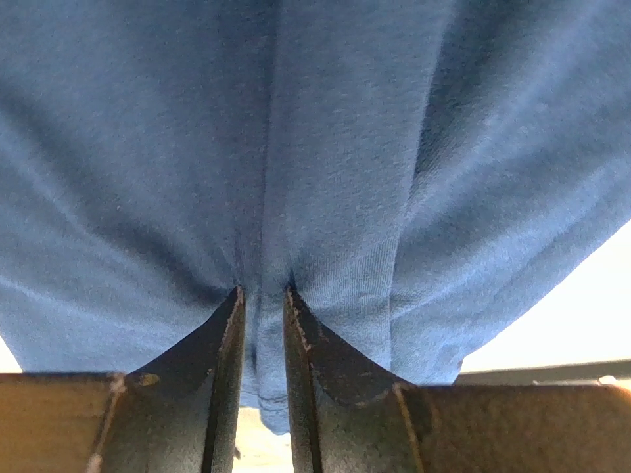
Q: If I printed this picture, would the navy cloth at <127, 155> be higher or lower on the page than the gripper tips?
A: higher
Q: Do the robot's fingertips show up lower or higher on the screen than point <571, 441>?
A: higher
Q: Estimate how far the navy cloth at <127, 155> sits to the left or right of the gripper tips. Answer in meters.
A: left by 0.033 m
